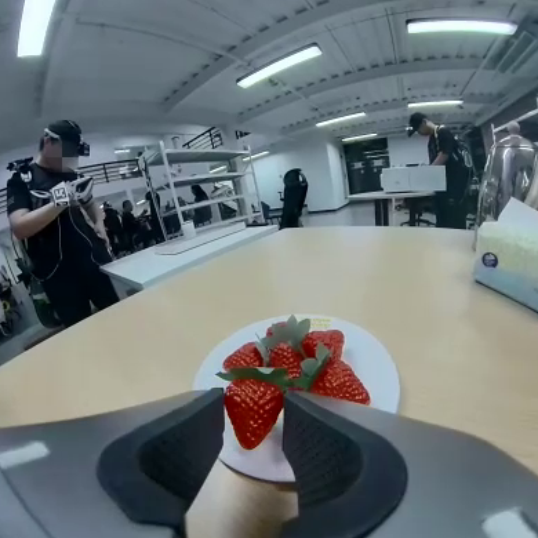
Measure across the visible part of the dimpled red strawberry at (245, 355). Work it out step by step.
Real size ≈ 2.6 cm
Edge pixels: (228, 357), (263, 353)
Apparent size = √((263 - 228)² + (357 - 353)²) = 35 px
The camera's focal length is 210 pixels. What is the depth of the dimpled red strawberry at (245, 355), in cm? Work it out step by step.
Distance from the camera = focal length · real size / apparent size = 210 · 2.6 / 35 = 15.6 cm
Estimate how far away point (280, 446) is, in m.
0.100
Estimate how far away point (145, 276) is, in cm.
54.2
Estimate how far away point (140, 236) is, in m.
3.610
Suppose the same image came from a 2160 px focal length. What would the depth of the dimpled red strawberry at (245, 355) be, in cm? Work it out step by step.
Distance from the camera = focal length · real size / apparent size = 2160 · 2.6 / 35 = 160.5 cm
